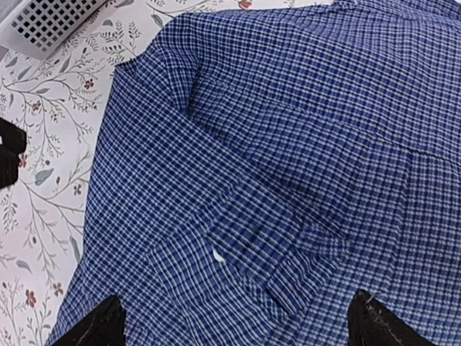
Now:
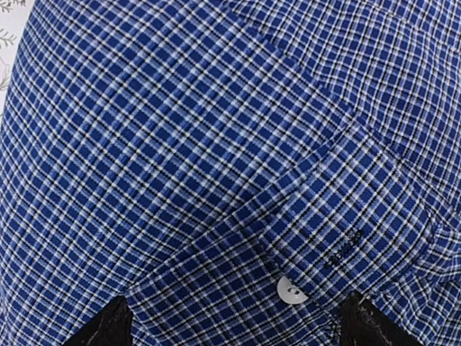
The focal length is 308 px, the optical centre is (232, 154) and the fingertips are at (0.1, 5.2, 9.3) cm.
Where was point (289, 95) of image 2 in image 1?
[223, 160]
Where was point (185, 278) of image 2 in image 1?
[176, 247]
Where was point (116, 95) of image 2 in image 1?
[146, 163]
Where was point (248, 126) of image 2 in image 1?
[202, 176]
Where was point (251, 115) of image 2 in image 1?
[205, 170]
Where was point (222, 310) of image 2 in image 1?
[191, 263]
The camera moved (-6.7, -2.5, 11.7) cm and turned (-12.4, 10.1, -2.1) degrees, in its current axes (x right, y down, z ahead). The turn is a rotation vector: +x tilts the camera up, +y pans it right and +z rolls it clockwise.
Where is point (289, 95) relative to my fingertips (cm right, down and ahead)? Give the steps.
In image 1: (223, 160)
Lens distortion: small
With the camera's turn undone = (223, 160) rotated by (12.4, -10.1, 2.1) degrees = (168, 90)
Parallax in x = 168 − 289 = -121 px
Pixels from centre = 168 − 232 = -64 px
Depth = (focal length × move right − pixels from centre × move ahead) / parallax = (308 × (-6.7) − (-64) × 11.7) / (-121) = (-2063.6 − (-748.8)) / (-121) = -1314.8 / (-121) = 10.9 cm
Right of the camera = (x − centre x) × depth / focal length = (289 − 232) × 10.9 / 308 = 2.0 cm
Down from the camera = (y − centre y) × depth / focal length = (95 − 154) × 10.9 / 308 = -2.1 cm
From the fingertips = (right, down, depth) − fingertips = (2.0, -2.1, 10.9) − (0.1, 5.2, 9.3) = (1.9, -7.3, 1.6) cm
Between the fingers? no
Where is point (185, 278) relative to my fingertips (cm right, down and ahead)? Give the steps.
In image 1: (176, 247)
Lens distortion: small
With the camera's turn undone = (176, 247) rotated by (12.4, -10.1, 2.1) degrees = (119, 177)
Parallax in y = 177 − 278 = -101 px
Pixels from centre = 177 − 154 = 23 px
Depth = (focal length × move down − pixels from centre × move ahead) / parallax = (308 × (-2.5) − 23 × 11.7) / (-101) = (-770 − 269.1) / (-101) = -1039.1 / (-101) = 10.3 cm
Right of the camera ≈ -1.7 cm
Down from the camera ≈ 4.4 cm
From the fingertips = (right, down, depth) − fingertips = (-1.7, 4.4, 10.3) − (0.1, 5.2, 9.3) = (-1.8, -0.8, 1.0) cm
Between the fingers? maybe
